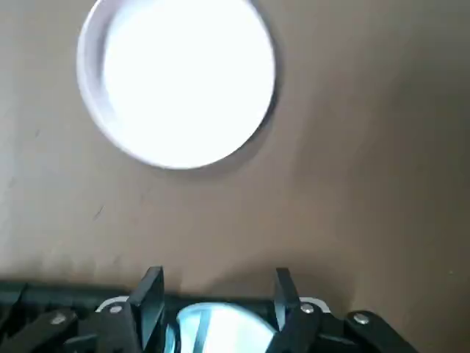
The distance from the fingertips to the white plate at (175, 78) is 21.2 cm.
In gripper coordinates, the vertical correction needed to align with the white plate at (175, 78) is 14.0 cm up.
